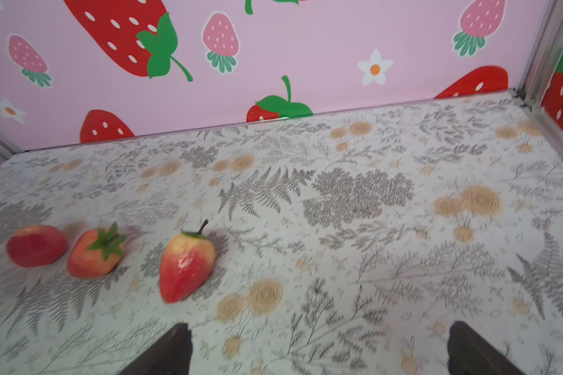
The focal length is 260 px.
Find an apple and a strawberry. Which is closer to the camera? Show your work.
Apple: at (37, 244), depth ≈ 36.0 cm
Strawberry: at (112, 4), depth ≈ 44.9 cm
Compare the depths: 36.0 < 44.9
Answer: apple
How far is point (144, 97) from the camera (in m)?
0.560
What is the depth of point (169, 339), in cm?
8.2
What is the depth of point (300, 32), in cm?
45.1
